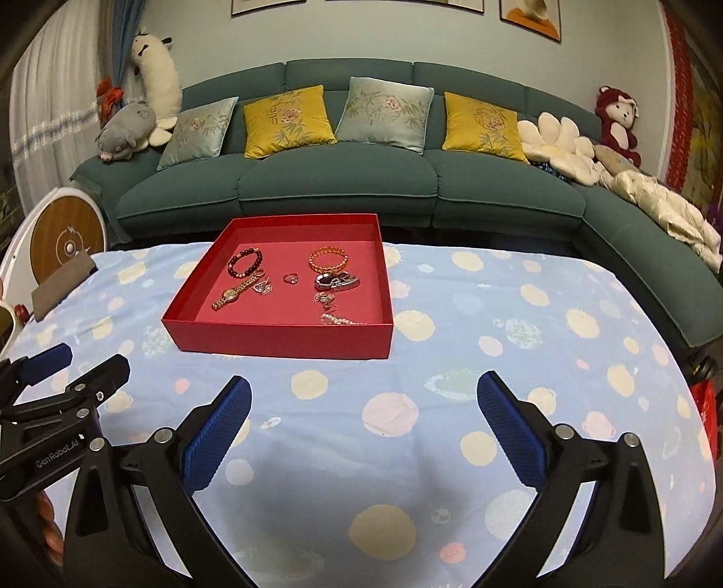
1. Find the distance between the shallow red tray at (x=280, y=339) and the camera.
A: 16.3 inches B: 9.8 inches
B
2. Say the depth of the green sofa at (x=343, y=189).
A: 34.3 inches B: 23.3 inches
A
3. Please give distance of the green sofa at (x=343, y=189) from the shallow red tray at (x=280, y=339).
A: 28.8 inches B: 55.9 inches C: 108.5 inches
A
